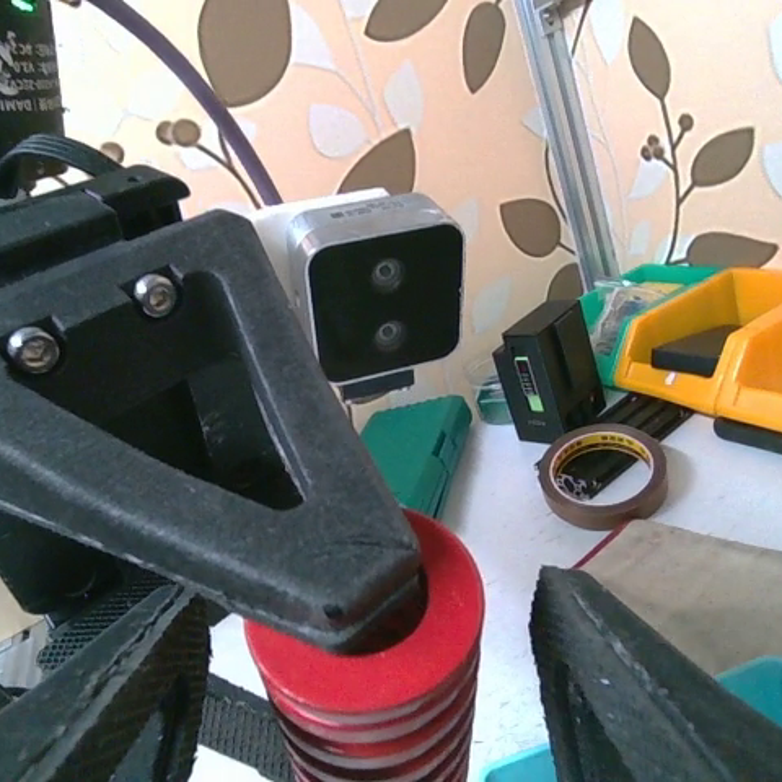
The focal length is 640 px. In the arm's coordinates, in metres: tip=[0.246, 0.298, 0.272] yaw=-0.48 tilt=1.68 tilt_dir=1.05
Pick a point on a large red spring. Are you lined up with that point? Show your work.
Large red spring: pixel (385, 716)
Where the gripper would land if lowered straight down: (360, 606)
Error right in the picture ≈ 0.005 m
Error up in the picture ≈ -0.025 m
Picture right, in the arm's axes = (cos(yaw), sin(yaw)) = (cos(-0.48), sin(-0.48)) = (0.887, -0.462)
Picture up, in the arm's axes = (-sin(yaw), cos(yaw)) = (0.462, 0.887)
Move = error right × picture right + error up × picture up = 0.005 × (0.887, -0.462) + (-0.025) × (0.462, 0.887) = (-0.007, -0.024) m
Goal = tip + move = (0.246, 0.298) + (-0.007, -0.024) = (0.239, 0.274) m
Distance to move = √((-0.007)² + (-0.024)²) = 0.025 m
Lined up (within 0.02 m)? 0.025 ≥ 0.02, so no
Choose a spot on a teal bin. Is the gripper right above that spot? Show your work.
Teal bin: pixel (766, 683)
Where the gripper would land if lowered straight down: (360, 606)
Error right in the picture ≈ 0.115 m
Error up in the picture ≈ 0.139 m (measured parallel to the ground, though from here the point appears below the landing spot)
Picture right, in the arm's axes = (cos(yaw), sin(yaw)) = (cos(-0.48), sin(-0.48)) = (0.887, -0.462)
Picture up, in the arm's axes = (-sin(yaw), cos(yaw)) = (0.462, 0.887)
Move = error right × picture right + error up × picture up = 0.115 × (0.887, -0.462) + 0.139 × (0.462, 0.887) = (0.166, 0.070) m
Goal = tip + move = (0.246, 0.298) + (0.166, 0.070) = (0.412, 0.368) m
Distance to move = √(0.166² + 0.070²) = 0.180 m
Lined up (within 0.02 m)? 0.180 ≥ 0.02, so no
